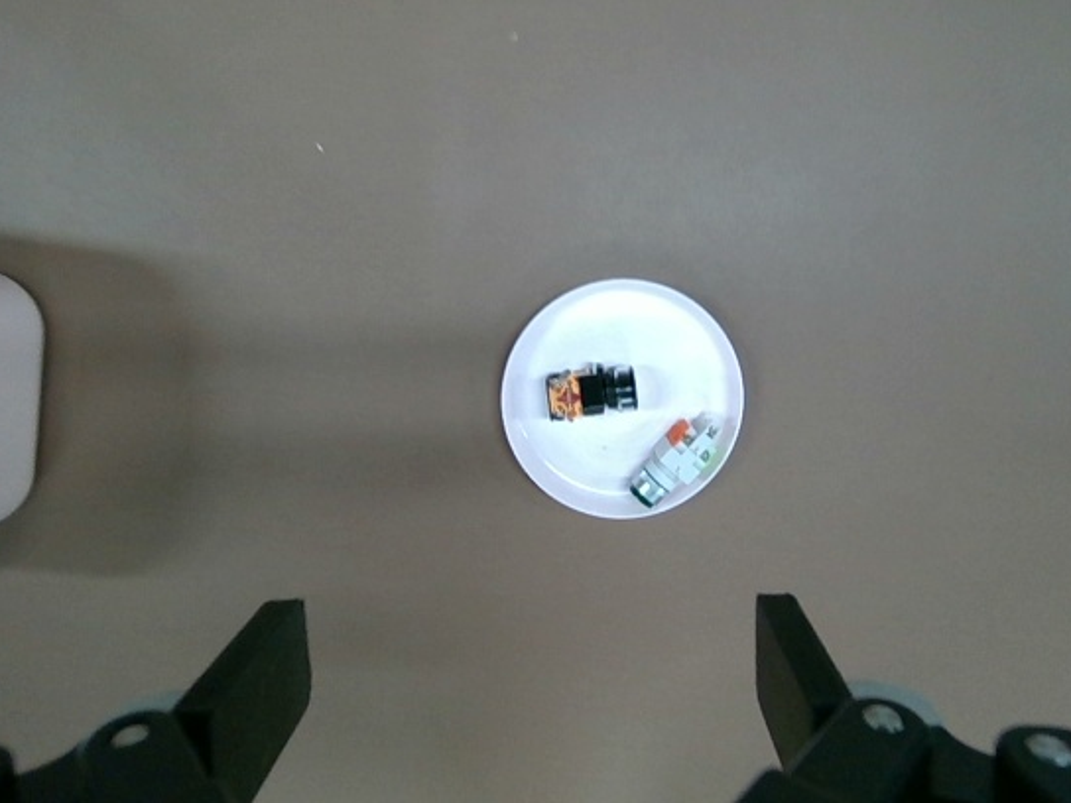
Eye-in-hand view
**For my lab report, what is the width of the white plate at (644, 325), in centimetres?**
18.4

